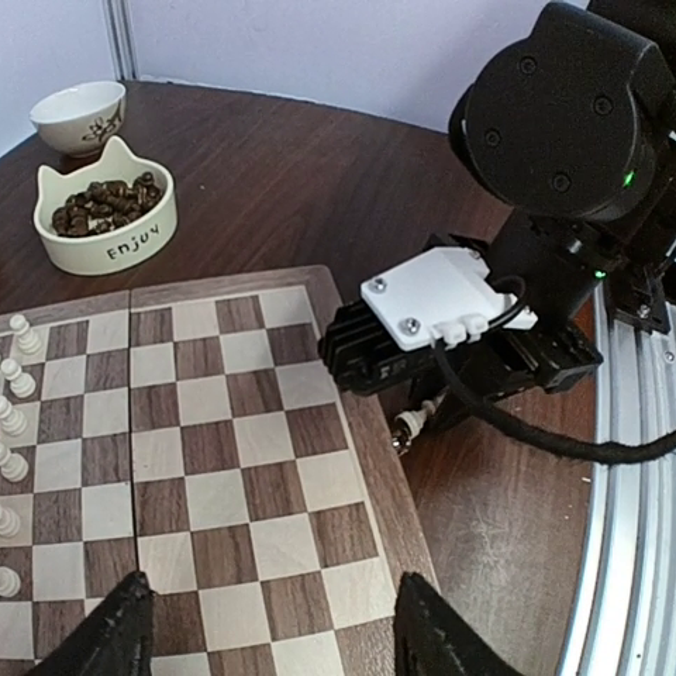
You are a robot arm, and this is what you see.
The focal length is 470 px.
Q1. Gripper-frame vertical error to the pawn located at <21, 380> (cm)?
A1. Move the gripper 4.0 cm down.

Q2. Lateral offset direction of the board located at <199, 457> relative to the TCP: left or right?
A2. My answer: left.

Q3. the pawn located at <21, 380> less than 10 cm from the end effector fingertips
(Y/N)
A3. N

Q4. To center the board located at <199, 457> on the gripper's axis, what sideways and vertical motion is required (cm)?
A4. Move 4.1 cm left and 6.7 cm down.

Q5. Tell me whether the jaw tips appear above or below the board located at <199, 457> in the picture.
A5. The jaw tips appear below the board located at <199, 457> in the picture.

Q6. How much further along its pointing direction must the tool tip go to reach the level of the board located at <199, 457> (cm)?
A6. The board located at <199, 457>: 14.0 cm.

